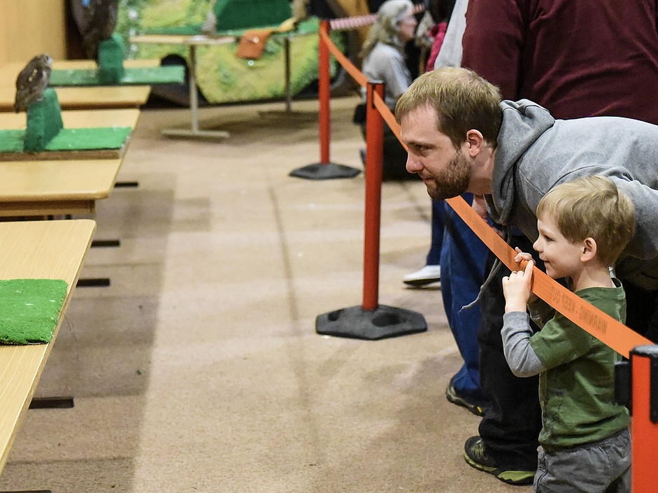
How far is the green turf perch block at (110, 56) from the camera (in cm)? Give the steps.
Endpoints: (114, 34), (113, 84)
True size ≈ 26.9 cm
Apparent size = √((114 - 113)² + (84 - 34)²) = 50 px
Focal length ≈ 960 px
Distance = focal length × true size / apparent size = 960 × 26.9 / 50 = 516.5 cm
